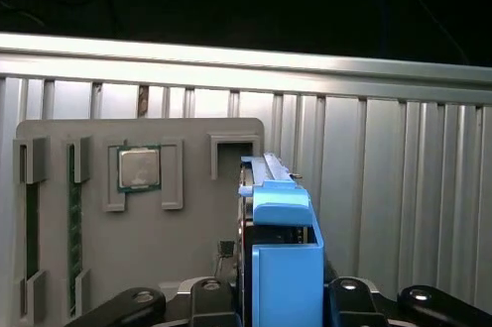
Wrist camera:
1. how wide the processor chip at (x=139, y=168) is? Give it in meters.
0.032 m
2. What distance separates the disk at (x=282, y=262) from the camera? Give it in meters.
0.109 m
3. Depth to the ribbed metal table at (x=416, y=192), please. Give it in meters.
0.368 m
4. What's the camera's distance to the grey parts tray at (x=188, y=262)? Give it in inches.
13.2 in
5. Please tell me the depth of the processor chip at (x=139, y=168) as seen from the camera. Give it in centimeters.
32.4 cm
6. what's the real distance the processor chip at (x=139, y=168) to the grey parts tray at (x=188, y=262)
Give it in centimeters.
9.1 cm
